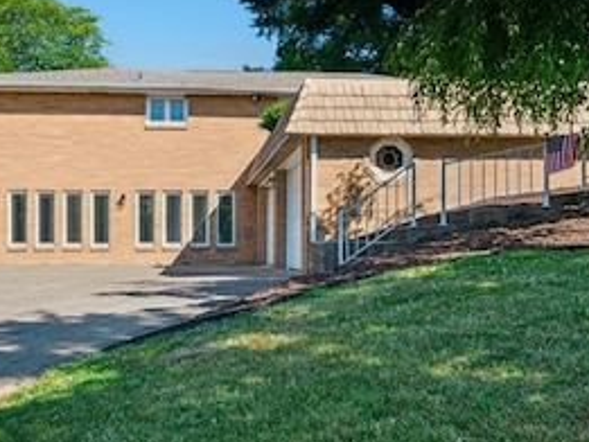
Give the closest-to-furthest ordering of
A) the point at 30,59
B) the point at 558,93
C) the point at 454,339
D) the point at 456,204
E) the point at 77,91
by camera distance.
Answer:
1. the point at 454,339
2. the point at 558,93
3. the point at 456,204
4. the point at 77,91
5. the point at 30,59

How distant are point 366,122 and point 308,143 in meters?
1.16

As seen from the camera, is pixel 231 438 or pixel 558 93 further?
pixel 558 93

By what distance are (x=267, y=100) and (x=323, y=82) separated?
30.4 feet

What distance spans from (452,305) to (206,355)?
198 cm

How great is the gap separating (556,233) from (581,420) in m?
6.62

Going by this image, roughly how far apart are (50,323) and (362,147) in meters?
7.33

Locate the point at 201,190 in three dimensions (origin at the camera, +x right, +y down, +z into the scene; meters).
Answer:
(-2.77, -0.89, 24.51)

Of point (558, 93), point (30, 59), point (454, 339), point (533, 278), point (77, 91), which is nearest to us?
point (454, 339)

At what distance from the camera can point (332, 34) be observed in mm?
32130

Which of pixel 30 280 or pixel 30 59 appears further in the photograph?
pixel 30 59

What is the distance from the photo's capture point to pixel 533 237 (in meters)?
9.97

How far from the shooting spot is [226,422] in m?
4.48

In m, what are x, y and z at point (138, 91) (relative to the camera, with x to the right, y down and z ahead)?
(-4.57, -3.77, 24.11)

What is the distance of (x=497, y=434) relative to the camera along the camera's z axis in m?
3.69

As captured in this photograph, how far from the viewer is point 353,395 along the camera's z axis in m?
4.58

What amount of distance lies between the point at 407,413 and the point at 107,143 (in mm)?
21278

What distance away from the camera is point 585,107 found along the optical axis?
49.3ft

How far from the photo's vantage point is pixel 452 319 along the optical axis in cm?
610

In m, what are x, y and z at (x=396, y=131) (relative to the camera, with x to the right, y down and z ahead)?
(1.88, -1.66, 15.71)

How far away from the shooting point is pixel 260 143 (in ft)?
81.3

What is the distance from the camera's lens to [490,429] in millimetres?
3758
